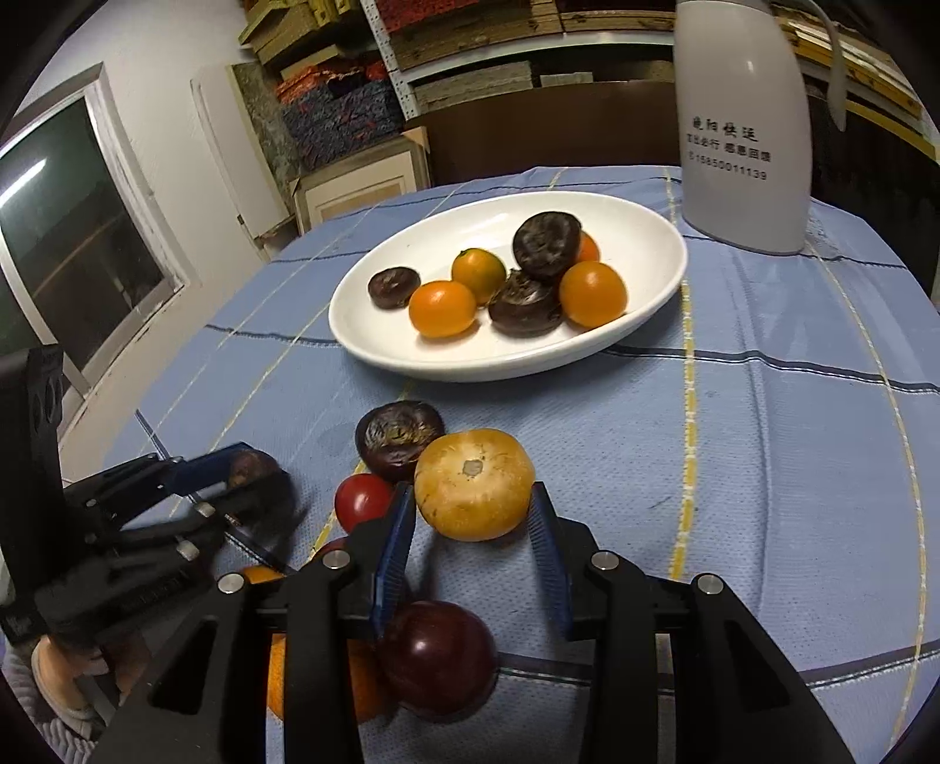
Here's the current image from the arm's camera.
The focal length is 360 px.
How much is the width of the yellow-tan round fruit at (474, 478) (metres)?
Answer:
0.04 m, roughly.
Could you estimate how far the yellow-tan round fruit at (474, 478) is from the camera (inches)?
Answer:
Roughly 4 in from the viewpoint.
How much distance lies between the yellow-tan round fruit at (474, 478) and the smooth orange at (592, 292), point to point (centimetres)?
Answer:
Estimated: 12 cm.
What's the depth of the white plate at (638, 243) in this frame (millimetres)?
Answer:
I'd estimate 232 mm.
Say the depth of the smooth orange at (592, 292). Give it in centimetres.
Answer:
The camera is 17 cm from the smooth orange at (592, 292).
